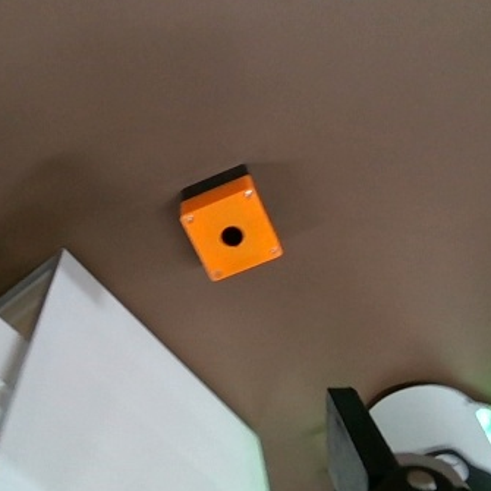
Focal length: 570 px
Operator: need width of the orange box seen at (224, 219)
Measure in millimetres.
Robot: Close to 75 millimetres.
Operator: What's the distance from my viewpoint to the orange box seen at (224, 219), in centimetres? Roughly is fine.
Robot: The camera is 52 centimetres from the orange box seen at (224, 219).
